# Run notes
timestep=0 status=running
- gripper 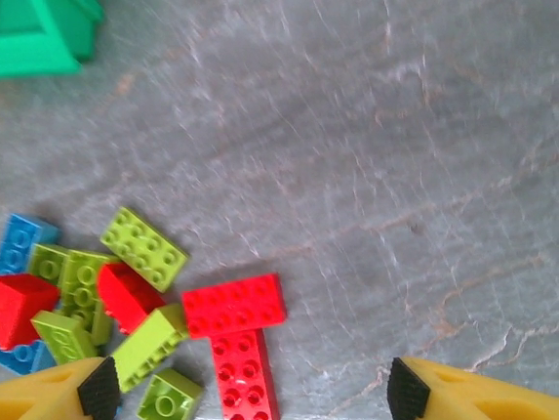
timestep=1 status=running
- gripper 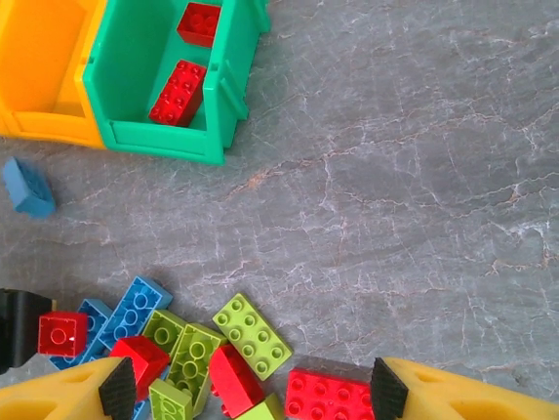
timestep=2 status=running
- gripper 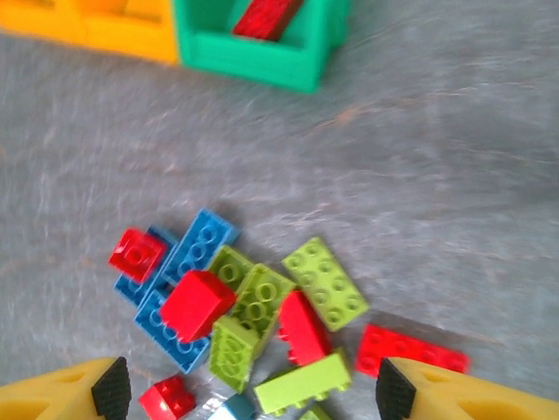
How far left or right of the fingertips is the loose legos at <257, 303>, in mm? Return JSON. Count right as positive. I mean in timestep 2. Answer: {"right_mm": 4}
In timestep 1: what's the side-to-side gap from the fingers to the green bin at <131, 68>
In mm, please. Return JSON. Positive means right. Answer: {"right_mm": -111}
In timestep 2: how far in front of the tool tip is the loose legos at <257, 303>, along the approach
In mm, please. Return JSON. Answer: {"estimate_mm": 160}
